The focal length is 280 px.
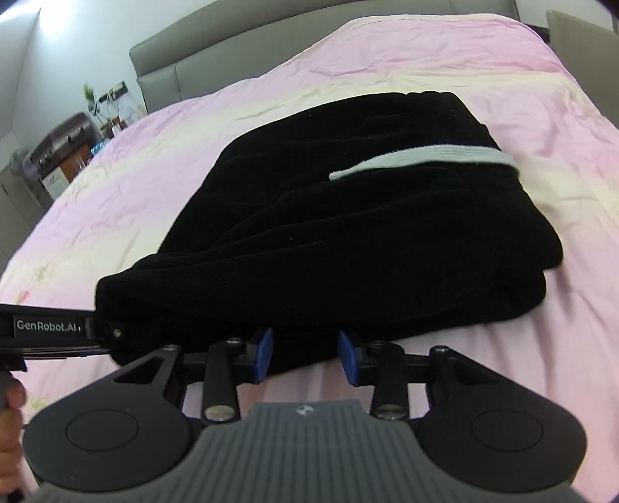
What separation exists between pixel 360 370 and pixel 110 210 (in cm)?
60.3

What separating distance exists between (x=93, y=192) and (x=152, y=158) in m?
0.241

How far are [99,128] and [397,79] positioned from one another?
2.180 m

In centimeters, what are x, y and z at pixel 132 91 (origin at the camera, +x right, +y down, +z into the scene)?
(-113.2, -108.4, 141.6)

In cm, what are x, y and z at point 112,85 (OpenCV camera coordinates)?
(-132.4, -117.8, 139.1)

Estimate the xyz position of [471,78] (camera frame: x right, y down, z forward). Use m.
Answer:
(0.355, -0.382, 0.454)

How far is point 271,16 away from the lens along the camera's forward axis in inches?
36.43

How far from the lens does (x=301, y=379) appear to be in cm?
15.9

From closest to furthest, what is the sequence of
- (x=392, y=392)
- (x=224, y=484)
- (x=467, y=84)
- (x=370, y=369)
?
(x=224, y=484), (x=392, y=392), (x=370, y=369), (x=467, y=84)

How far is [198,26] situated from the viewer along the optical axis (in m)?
1.005

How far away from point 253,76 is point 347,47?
50.5 cm

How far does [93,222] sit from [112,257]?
23.5 cm

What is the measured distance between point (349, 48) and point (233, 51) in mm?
631

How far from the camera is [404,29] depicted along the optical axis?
64.9 centimetres

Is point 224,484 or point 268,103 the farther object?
point 268,103

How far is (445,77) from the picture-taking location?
481 mm

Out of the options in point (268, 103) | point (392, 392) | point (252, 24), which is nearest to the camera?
point (392, 392)

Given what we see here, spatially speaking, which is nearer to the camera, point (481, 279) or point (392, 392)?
point (392, 392)

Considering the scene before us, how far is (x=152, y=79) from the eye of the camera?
3.936 feet

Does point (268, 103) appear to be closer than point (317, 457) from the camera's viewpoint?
No

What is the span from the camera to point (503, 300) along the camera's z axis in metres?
0.138

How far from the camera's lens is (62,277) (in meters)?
0.371

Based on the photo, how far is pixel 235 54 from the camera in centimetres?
103.6
